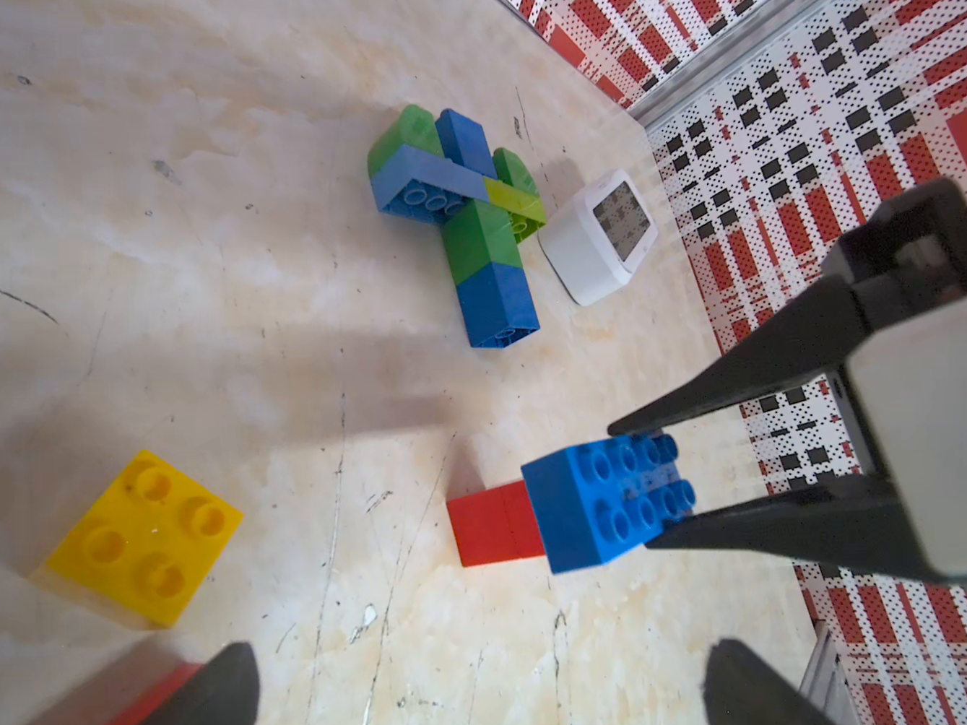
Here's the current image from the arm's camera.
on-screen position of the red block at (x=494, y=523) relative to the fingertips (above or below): above
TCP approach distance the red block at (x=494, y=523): 11.9 centimetres
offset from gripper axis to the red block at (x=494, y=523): right 0.6 centimetres / down 6.9 centimetres
